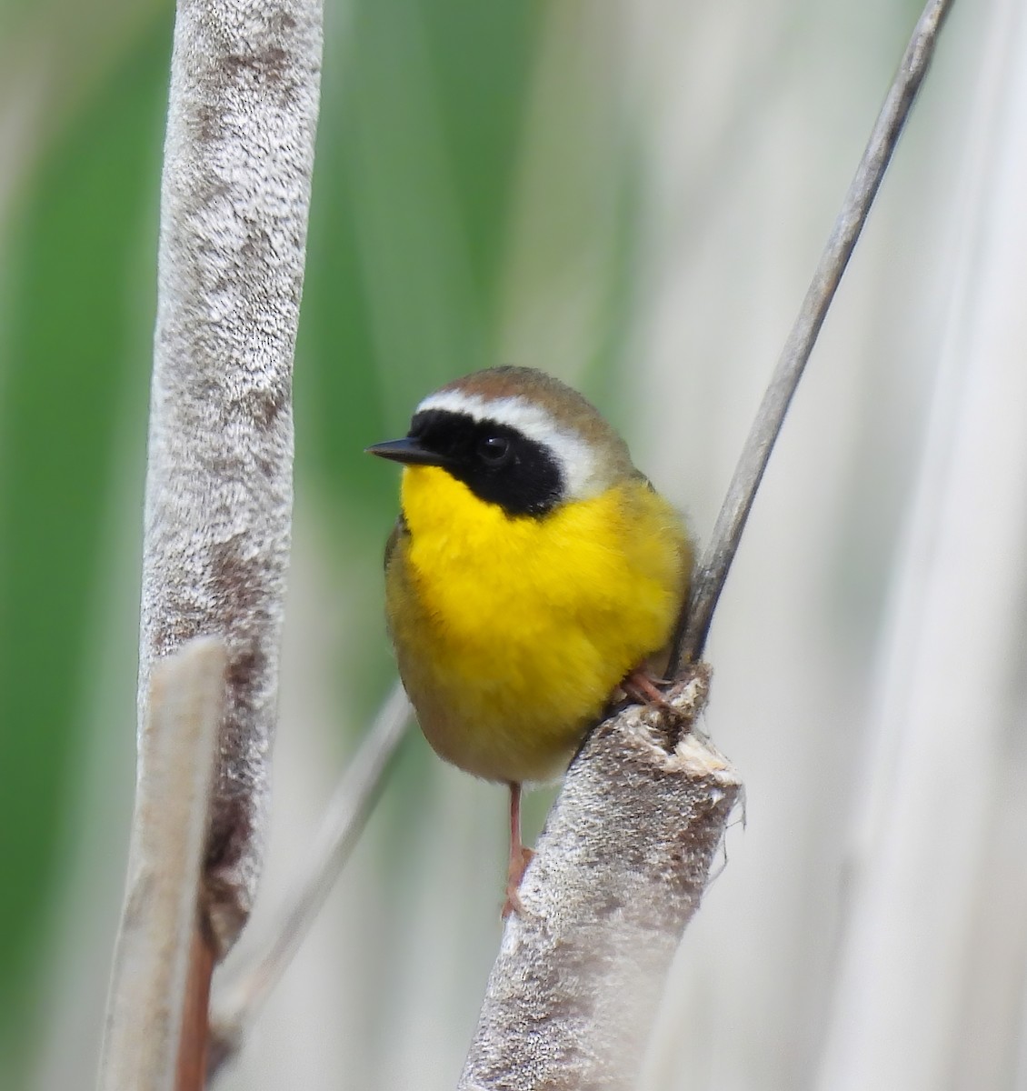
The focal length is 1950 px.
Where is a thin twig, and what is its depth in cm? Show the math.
Position in the image: (314, 880)
Edges: (213, 1070), (405, 697)
Size in pixels = √((405 − 213)² + (1070 − 697)²) = 420 px
Physical size ≈ 5.3 cm
Distance from the camera = focal length × physical size ÷ size in pixels = 1950 × 5.3 ÷ 420 = 24.6 cm
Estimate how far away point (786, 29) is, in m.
0.306
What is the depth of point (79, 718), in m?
0.307
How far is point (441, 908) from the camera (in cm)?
30.5
